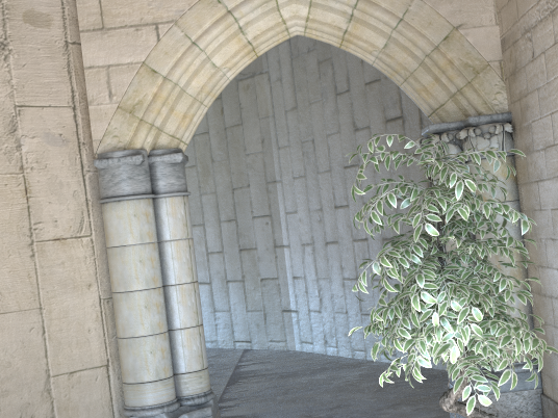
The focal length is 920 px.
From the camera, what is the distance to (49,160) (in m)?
4.72

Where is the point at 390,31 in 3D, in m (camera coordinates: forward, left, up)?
(4.78, -0.58, 0.92)

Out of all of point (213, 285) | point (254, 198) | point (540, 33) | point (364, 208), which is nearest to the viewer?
point (364, 208)

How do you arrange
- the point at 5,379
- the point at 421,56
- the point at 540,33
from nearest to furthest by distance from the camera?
the point at 540,33
the point at 5,379
the point at 421,56

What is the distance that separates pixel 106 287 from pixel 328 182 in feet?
13.6

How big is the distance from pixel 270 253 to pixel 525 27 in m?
5.88

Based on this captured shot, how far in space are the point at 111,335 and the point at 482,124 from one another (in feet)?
7.23

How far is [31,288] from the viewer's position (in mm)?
4587

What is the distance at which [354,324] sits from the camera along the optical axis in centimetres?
852

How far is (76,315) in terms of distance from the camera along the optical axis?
15.5 feet

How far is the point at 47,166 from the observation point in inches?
185

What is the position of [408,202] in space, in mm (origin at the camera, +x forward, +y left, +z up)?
(3638, -513, 26)

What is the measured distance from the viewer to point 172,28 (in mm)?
4734

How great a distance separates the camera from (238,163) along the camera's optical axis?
10088 mm

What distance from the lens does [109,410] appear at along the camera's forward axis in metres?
4.80

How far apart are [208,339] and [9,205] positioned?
21.0 feet

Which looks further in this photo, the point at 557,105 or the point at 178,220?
the point at 178,220

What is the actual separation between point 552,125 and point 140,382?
2.35 metres

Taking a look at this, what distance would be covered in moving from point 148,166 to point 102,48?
64cm

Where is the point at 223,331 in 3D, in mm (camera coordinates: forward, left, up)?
(10522, 634, -1397)

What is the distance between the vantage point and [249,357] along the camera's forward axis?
953 centimetres

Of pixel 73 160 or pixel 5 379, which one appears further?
pixel 73 160

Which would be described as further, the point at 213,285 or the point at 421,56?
the point at 213,285
